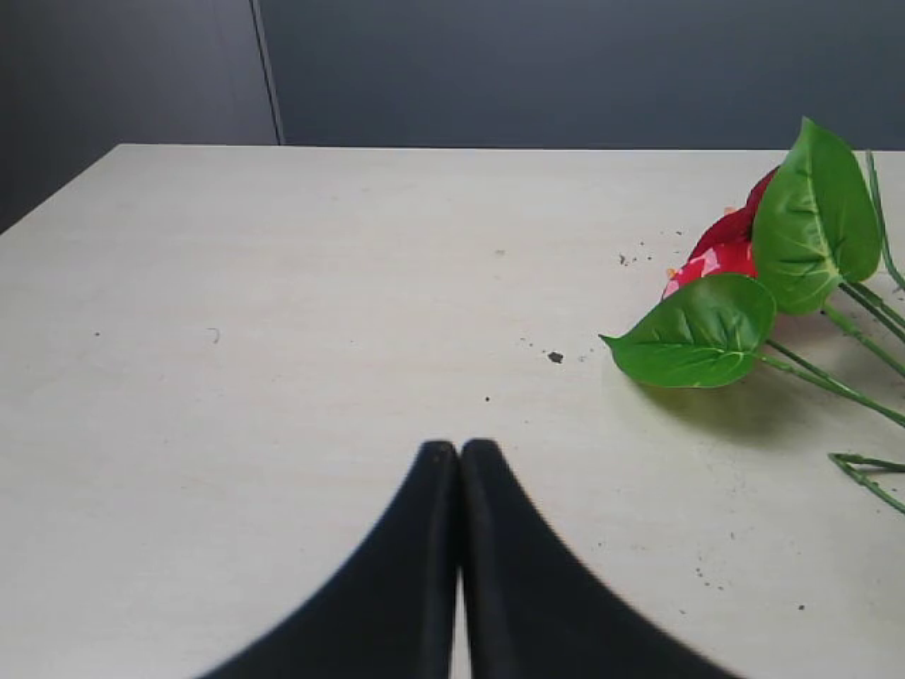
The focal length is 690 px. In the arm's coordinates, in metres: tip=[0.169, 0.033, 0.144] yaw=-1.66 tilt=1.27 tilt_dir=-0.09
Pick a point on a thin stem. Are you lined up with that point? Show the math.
Thin stem: pixel (843, 324)
Where the gripper would land if lowered straight down: below the picture
Error right in the picture ≈ 0.211 m
Error up in the picture ≈ 0.222 m
Picture right, in the arm's axes = (cos(yaw), sin(yaw)) = (cos(-1.66), sin(-1.66)) = (-0.089, -0.996)
Picture up, in the arm's axes = (-sin(yaw), cos(yaw)) = (0.996, -0.089)
Move = error right * picture right + error up * picture up = 0.211 * (-0.089, -0.996) + 0.222 * (0.996, -0.089) = (0.202, -0.230) m
New position = tip + move = (0.169, 0.033) + (0.202, -0.230) = (0.371, -0.197) m
Distance to move = sqrt(0.202^2 + (-0.230)^2) = 0.306 m
Lined up (within 0.02 m)? 0.306 >= 0.02, so no
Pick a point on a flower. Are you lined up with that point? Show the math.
Flower: pixel (721, 251)
Where the gripper would land if lowered straight down: below the picture
Error right in the picture ≈ 0.147 m
Error up in the picture ≈ 0.247 m
Picture right, in the arm's axes = (cos(yaw), sin(yaw)) = (cos(-1.66), sin(-1.66)) = (-0.089, -0.996)
Picture up, in the arm's axes = (-sin(yaw), cos(yaw)) = (0.996, -0.089)
Move = error right * picture right + error up * picture up = 0.147 * (-0.089, -0.996) + 0.247 * (0.996, -0.089) = (0.233, -0.168) m
New position = tip + move = (0.169, 0.033) + (0.233, -0.168) = (0.402, -0.135) m
Distance to move = sqrt(0.233^2 + (-0.168)^2) = 0.287 m
Lined up (within 0.02 m)? 0.287 >= 0.02, so no
